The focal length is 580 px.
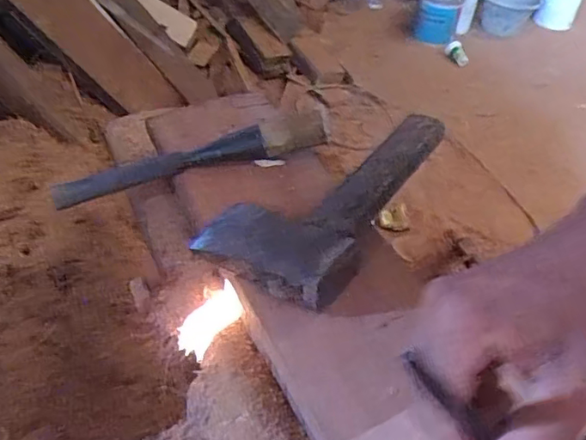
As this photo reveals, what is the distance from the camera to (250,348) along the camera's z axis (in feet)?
1.526

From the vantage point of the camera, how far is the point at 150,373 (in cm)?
77.3

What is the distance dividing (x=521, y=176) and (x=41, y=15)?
164.3 centimetres

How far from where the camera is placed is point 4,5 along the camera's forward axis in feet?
3.740

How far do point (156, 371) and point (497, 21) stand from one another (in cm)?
238.6

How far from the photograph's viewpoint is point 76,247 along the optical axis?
860 mm

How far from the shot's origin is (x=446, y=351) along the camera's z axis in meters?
0.239

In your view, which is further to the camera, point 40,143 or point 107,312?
point 40,143

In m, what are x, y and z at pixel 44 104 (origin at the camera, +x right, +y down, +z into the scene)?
(-0.506, -0.235, 1.170)

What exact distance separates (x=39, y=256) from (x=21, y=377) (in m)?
0.210

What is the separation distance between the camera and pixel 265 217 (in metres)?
0.447

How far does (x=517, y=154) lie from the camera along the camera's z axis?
211.4cm

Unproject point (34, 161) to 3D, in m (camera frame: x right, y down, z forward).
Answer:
(-0.430, -0.098, 0.959)

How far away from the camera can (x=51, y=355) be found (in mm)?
699

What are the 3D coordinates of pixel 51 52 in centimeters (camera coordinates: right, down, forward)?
(-51.6, -35.7, 122.8)

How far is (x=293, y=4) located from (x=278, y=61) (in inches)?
12.37

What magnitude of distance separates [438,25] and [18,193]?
1937 mm

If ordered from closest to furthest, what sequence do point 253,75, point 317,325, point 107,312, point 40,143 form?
point 317,325 → point 107,312 → point 40,143 → point 253,75

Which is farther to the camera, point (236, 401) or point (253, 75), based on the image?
point (253, 75)

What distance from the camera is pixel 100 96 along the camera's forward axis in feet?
4.310

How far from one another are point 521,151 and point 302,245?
75.63 inches

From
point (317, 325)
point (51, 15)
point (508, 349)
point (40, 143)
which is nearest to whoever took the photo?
point (508, 349)

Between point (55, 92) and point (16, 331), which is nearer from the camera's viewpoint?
point (16, 331)
